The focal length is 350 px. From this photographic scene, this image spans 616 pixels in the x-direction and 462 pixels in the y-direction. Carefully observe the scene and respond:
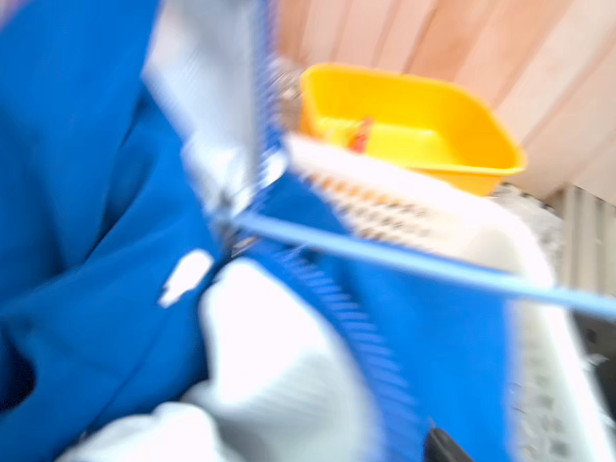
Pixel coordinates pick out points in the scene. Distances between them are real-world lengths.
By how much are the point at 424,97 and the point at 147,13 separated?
42.4cm

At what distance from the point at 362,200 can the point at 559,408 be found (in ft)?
0.51

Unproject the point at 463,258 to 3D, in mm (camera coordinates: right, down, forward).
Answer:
(113, 20, 259)

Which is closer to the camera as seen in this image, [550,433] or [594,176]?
[550,433]

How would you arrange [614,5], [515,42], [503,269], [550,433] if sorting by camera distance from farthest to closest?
1. [515,42]
2. [614,5]
3. [503,269]
4. [550,433]

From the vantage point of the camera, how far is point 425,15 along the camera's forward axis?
19.49 inches

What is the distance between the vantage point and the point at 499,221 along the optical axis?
24.6 centimetres

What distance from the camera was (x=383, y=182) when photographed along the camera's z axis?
0.796ft

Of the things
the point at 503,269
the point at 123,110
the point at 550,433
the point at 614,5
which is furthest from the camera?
the point at 614,5

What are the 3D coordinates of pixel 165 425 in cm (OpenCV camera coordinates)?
(-3.8, 4.9, 8.8)

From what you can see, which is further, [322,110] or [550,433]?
[322,110]

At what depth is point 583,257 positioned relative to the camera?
1.396 feet

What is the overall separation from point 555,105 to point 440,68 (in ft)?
0.51

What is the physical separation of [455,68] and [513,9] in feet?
0.27

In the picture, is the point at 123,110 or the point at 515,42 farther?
the point at 515,42

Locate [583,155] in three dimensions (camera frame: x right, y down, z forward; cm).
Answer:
(36.8, -9.3, 49.0)

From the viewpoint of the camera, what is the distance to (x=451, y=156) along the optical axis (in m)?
0.47

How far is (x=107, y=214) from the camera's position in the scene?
0.11 m

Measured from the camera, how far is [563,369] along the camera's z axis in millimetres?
184

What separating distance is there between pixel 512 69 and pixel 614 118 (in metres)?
0.13

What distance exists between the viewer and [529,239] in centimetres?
23.9

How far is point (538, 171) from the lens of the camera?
52.5 cm

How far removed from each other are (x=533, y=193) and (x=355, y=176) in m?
0.43
